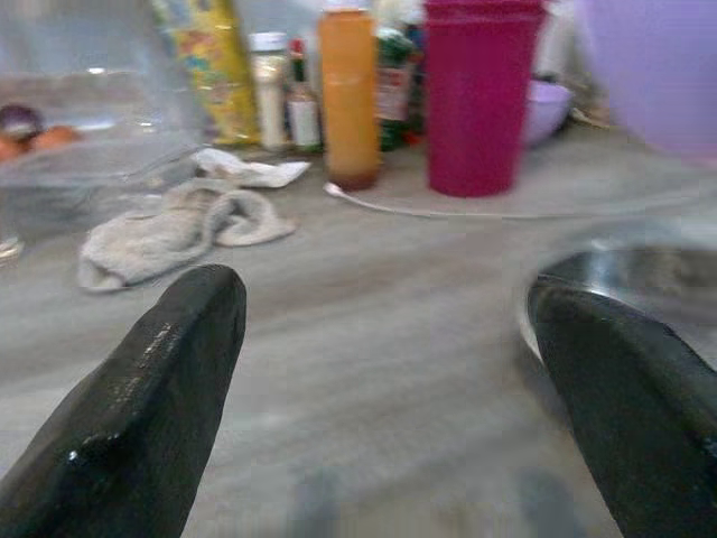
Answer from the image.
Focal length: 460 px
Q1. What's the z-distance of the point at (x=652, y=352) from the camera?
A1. about 0.067 meters

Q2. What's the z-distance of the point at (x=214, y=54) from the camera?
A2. about 0.527 meters

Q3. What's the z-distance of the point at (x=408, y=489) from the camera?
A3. about 0.168 meters

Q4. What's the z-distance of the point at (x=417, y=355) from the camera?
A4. about 0.232 meters

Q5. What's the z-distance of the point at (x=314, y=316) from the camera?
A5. about 0.266 meters

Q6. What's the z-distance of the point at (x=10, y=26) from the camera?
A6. about 0.502 meters

